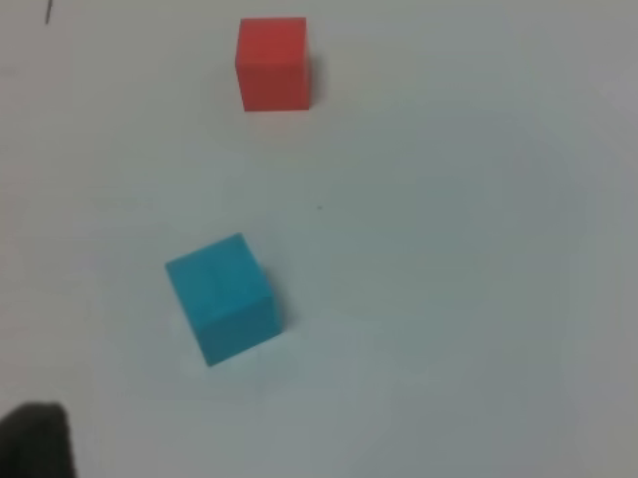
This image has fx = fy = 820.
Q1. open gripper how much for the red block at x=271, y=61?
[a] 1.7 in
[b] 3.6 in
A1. a

